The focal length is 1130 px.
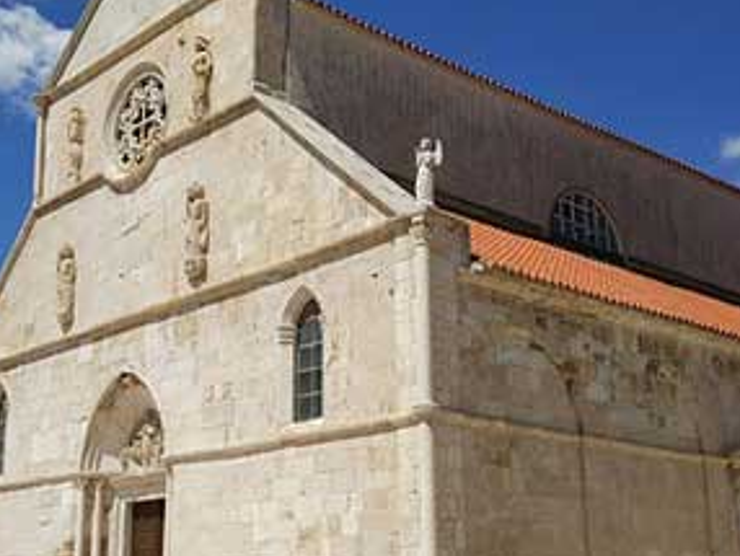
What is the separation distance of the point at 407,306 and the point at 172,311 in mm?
5430

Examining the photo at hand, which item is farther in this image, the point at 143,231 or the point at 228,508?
the point at 143,231

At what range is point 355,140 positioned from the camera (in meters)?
19.2

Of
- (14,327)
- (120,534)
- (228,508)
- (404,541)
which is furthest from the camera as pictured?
(14,327)

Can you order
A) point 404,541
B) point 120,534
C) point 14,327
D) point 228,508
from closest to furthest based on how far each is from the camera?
point 404,541 < point 228,508 < point 120,534 < point 14,327

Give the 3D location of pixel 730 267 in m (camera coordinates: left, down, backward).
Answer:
(-8.28, -0.24, -26.75)

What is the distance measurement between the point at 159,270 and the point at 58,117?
6123 millimetres

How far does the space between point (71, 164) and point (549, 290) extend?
11.0m

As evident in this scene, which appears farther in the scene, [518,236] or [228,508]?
[518,236]

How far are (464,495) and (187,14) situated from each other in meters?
10.3

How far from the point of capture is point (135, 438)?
19.0 meters

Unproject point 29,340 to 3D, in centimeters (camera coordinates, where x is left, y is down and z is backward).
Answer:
(665, 121, -2179)

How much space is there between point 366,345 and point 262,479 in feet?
8.50

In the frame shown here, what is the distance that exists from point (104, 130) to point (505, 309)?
997cm

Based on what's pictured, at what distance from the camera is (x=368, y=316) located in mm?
14591

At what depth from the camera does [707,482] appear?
17261 mm

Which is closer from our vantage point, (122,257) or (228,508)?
(228,508)

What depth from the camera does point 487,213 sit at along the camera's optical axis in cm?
2085

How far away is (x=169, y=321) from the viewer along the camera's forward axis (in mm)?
18071

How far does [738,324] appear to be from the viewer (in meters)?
20.0

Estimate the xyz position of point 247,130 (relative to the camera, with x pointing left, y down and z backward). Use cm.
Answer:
(191, -229, -1753)

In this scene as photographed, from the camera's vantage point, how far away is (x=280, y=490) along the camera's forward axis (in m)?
15.2

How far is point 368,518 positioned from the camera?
546 inches
